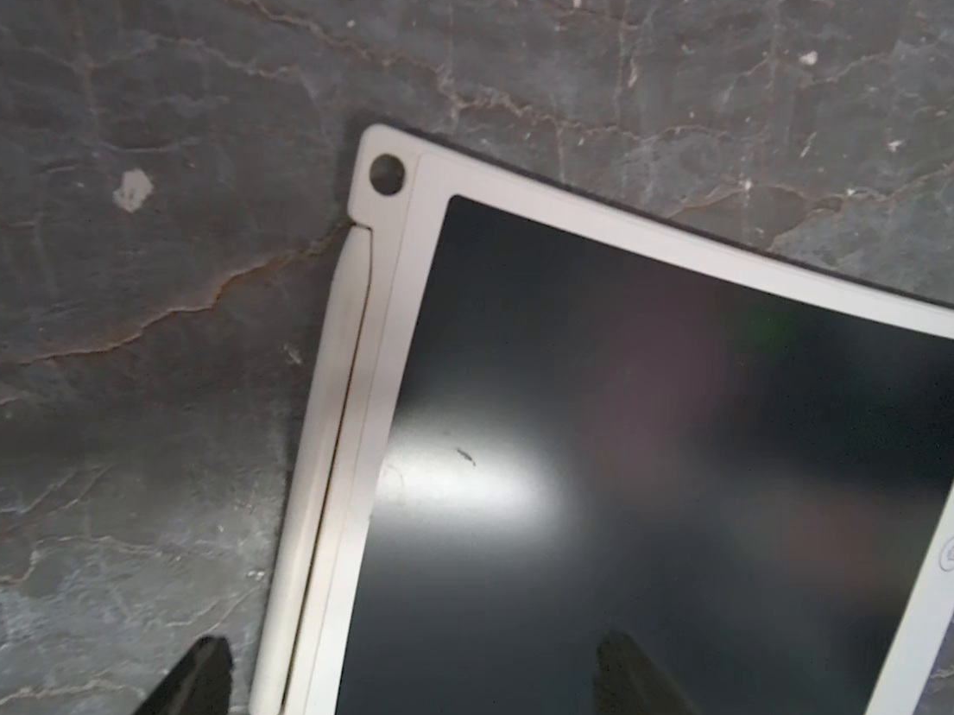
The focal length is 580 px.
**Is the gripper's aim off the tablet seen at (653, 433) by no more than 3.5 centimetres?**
no

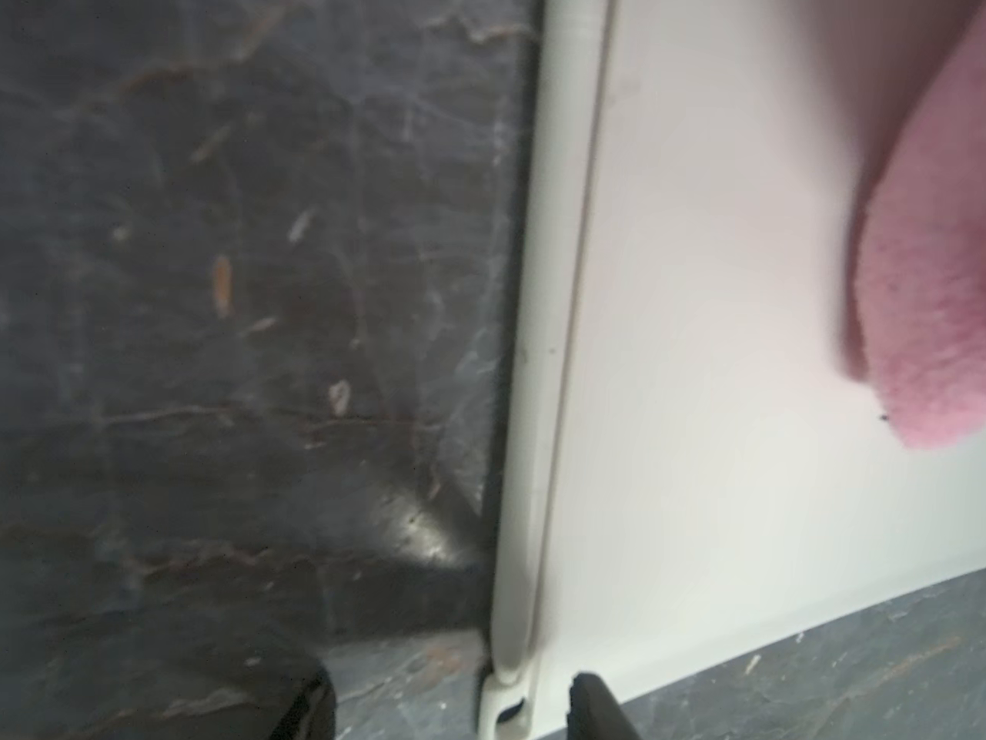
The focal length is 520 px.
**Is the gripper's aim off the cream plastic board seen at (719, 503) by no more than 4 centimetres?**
no

